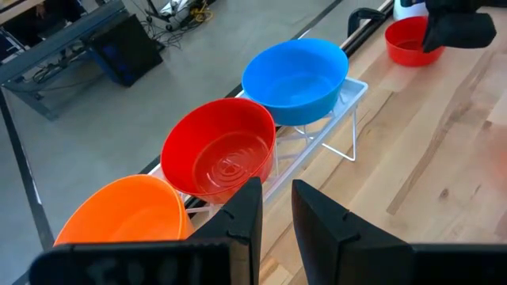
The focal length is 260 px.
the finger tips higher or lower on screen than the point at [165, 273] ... higher
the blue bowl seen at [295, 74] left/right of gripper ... right
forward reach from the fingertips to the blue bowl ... 258 mm
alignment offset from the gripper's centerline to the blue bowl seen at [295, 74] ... 42 mm to the right and 27 mm up
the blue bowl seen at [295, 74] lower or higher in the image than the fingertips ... higher
